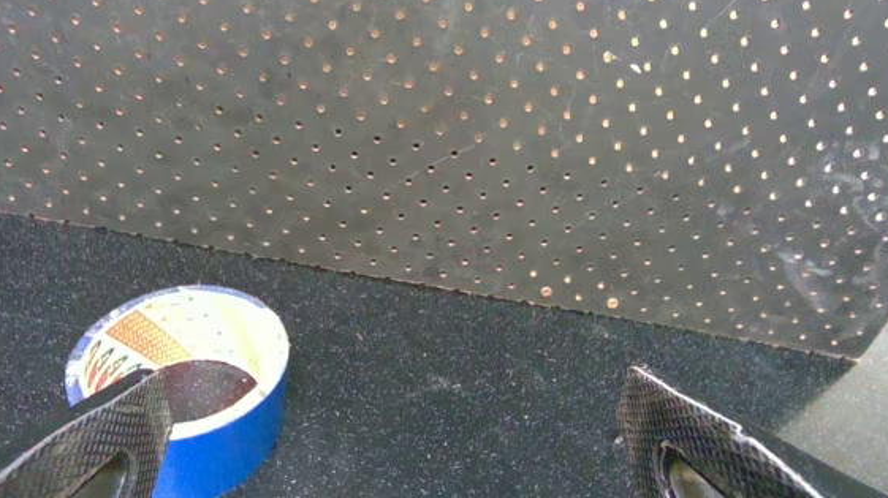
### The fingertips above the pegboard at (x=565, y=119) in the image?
No.

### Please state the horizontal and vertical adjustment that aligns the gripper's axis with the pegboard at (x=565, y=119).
Right 10.3 centimeters, then down 2.6 centimeters.

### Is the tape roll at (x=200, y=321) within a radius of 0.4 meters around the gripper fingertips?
Yes.

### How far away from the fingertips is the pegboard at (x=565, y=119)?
26.9 centimeters.

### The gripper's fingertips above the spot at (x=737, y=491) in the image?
Yes.

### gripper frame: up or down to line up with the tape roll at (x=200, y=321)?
Down.

